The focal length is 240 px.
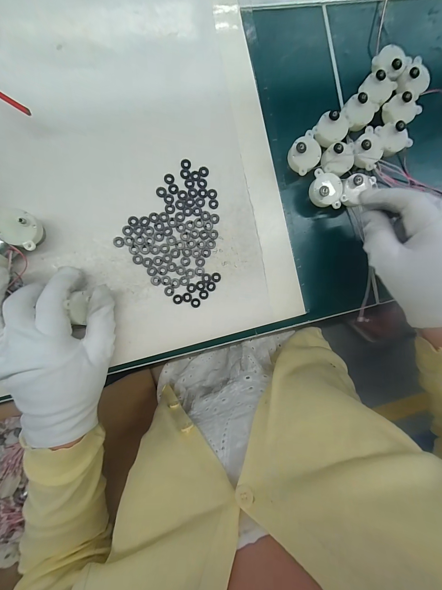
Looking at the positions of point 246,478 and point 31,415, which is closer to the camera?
point 246,478

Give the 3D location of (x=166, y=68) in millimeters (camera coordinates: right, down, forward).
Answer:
(-57, -235, 251)

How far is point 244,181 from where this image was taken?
26.6cm

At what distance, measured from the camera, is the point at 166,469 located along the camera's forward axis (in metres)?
0.204

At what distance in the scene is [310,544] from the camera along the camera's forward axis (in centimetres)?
13.9

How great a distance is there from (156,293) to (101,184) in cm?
12.3

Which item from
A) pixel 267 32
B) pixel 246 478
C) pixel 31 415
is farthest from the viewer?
pixel 267 32

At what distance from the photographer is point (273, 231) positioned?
272mm

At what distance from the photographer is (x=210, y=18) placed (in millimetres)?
252

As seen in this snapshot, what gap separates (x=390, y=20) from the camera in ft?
0.914

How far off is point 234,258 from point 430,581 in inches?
9.94

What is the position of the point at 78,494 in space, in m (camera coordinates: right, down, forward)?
(-0.150, 0.211, 0.253)

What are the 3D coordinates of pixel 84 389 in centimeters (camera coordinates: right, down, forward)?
(-12.3, 8.5, 21.7)

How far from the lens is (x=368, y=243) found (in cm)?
22.9

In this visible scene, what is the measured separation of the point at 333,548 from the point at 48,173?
0.363 m

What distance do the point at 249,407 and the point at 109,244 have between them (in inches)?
8.50

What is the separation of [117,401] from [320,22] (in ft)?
1.788

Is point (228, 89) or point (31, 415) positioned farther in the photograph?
point (228, 89)

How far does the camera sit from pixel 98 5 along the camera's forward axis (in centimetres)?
23.6

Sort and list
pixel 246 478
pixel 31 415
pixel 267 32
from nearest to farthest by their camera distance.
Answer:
pixel 246 478, pixel 31 415, pixel 267 32

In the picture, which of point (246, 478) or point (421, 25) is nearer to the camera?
point (246, 478)

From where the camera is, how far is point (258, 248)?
27.0 centimetres

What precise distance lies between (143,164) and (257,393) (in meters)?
0.266
